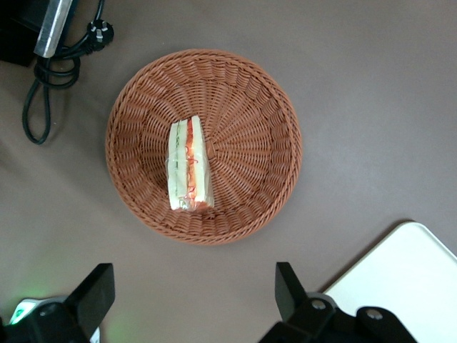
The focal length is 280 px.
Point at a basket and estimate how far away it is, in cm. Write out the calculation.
Location: (250, 107)
Edge pixels: (131, 79), (275, 213)
Span in the image = sqrt((275 - 131)^2 + (213 - 79)^2) = 197 px
Physical span: about 28.7 cm
Distance = focal length * physical span / span in the image = 280 * 28.7 / 197 = 40.8 cm
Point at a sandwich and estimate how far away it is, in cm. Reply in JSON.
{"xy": [188, 164], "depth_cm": 37.8}
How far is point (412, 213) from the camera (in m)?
0.478
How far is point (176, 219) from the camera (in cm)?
45.5
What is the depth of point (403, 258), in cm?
49.2
